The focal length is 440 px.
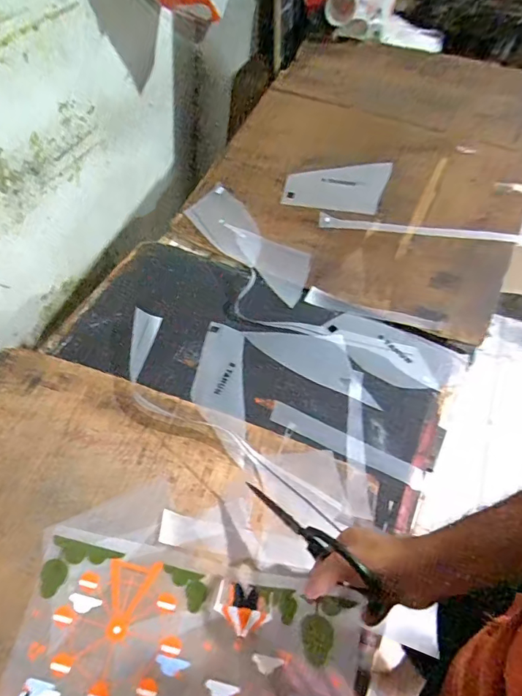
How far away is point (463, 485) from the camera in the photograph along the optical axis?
169.3cm

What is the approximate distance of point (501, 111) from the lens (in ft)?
4.55

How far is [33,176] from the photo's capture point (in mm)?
925

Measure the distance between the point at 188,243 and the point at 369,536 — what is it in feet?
2.10

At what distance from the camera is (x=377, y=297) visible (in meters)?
0.85

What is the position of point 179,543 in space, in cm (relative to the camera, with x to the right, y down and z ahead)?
(-10.5, 24.5, 51.8)

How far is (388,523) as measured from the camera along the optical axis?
1.972ft

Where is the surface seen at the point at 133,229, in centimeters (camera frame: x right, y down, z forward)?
(-44.1, -38.5, 145.2)

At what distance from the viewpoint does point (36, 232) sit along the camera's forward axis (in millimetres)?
981

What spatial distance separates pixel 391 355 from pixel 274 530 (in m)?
0.37

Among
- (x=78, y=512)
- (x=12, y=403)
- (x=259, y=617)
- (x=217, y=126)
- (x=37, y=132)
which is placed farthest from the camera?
(x=217, y=126)

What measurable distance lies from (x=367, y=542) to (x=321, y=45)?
123.3cm

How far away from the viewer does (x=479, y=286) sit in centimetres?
87.8

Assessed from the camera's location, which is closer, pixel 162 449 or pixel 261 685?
pixel 261 685

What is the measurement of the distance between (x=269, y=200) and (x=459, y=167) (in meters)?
0.42

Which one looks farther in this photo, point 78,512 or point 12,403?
point 12,403

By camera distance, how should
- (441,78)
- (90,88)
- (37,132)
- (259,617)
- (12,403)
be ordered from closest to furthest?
(259,617), (12,403), (37,132), (90,88), (441,78)

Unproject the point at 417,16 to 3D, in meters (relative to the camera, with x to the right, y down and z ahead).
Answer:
(0.617, -1.387, 2.176)

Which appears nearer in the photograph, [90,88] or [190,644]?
[190,644]

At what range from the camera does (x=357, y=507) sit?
0.60m

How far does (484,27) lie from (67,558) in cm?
275.2

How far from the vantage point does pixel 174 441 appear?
24.09 inches

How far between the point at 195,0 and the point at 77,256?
2.157 feet
